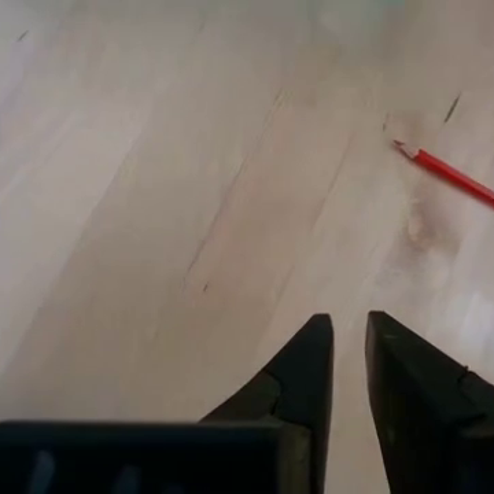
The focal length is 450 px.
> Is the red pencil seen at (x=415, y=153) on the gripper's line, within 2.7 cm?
No
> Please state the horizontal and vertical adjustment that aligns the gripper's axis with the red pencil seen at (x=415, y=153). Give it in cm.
5.7 cm right; 2.1 cm up
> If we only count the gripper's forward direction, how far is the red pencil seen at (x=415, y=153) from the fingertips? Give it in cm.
Roughly 16.9 cm
